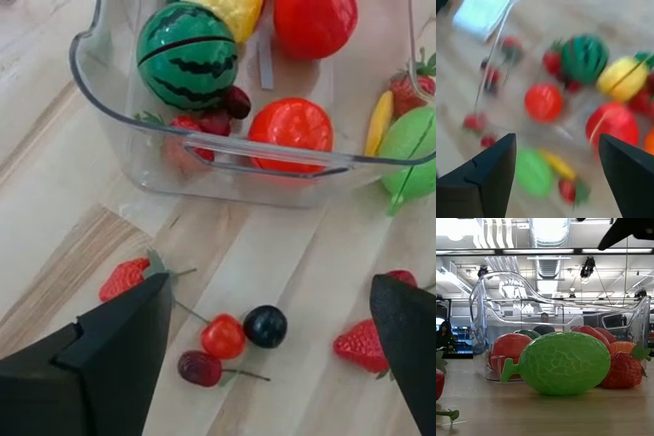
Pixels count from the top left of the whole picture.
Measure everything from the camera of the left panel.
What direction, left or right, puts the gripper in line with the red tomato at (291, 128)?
The red tomato at (291, 128)? right.
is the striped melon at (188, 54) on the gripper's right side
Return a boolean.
false
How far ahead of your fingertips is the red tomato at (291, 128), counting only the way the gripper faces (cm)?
Close to 14.0 cm.
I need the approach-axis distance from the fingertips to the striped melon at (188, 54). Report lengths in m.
Approx. 0.136 m.
